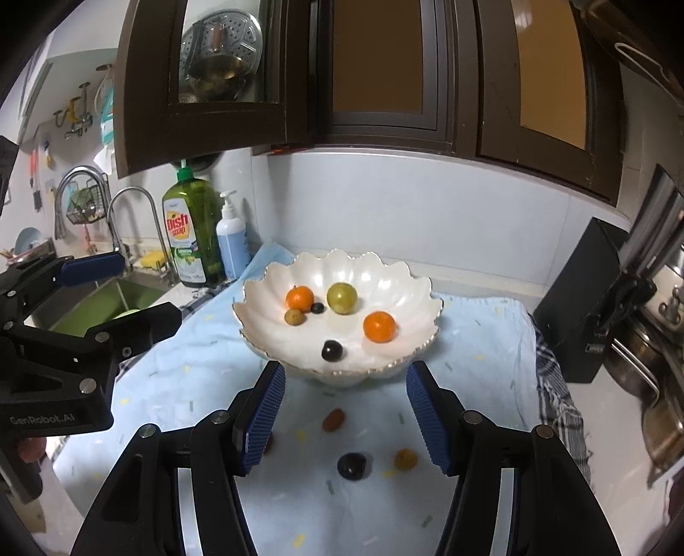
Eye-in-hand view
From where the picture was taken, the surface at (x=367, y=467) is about 22 cm away.
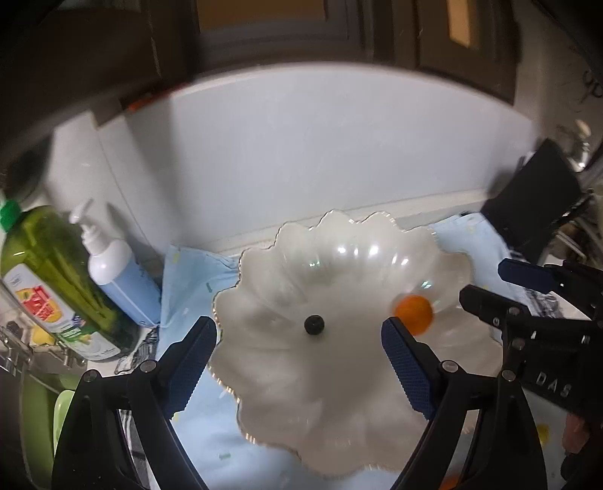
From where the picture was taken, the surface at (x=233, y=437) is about 17 cm away.
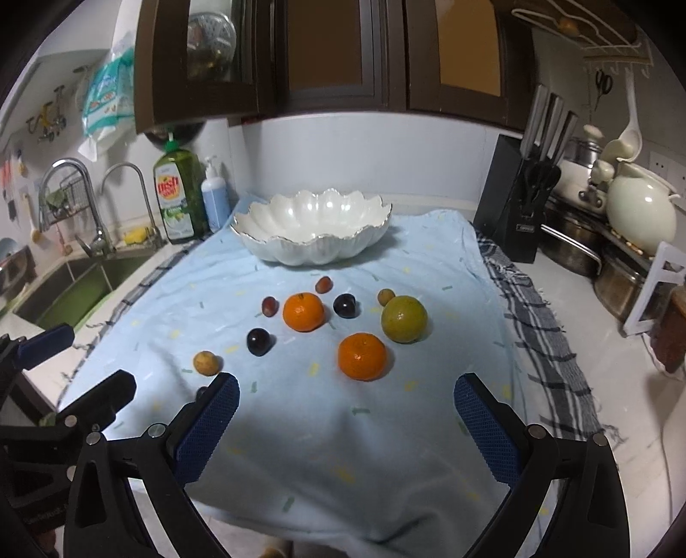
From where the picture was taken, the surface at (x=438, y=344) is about 27 cm away.
